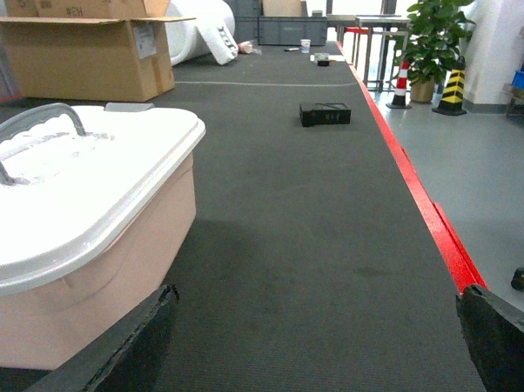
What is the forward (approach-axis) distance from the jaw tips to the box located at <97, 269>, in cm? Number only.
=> 12.4
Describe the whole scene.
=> A long dark mat or walkway edged with a red stripe stretches away from the camera, with a small black object lying on it. On the left are a pale pinkish container with a white top and a brown cardboard box, with large white rolls behind them. On the right is a smooth grey floor with a leafy green plant and striped posts in the background, and dark gripper fingers show at the bottom corners.
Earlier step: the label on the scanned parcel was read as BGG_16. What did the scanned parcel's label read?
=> BGG_16
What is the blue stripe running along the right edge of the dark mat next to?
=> The stripe along the mat's right edge is red, not blue, and it runs beside the grey floor.
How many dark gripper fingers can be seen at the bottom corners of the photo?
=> There are two dark gripper fingers, one at each bottom corner.
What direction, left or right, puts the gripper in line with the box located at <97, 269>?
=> left
